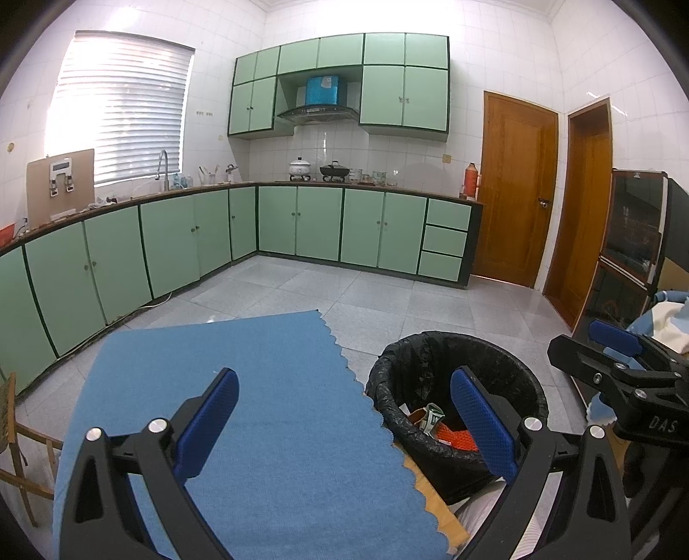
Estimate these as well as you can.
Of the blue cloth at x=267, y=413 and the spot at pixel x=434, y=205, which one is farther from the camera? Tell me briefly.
The farther one is the spot at pixel x=434, y=205.

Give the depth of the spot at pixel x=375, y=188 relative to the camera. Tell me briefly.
About 2.03 meters from the camera.

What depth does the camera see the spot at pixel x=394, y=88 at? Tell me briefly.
About 1.68 meters from the camera.

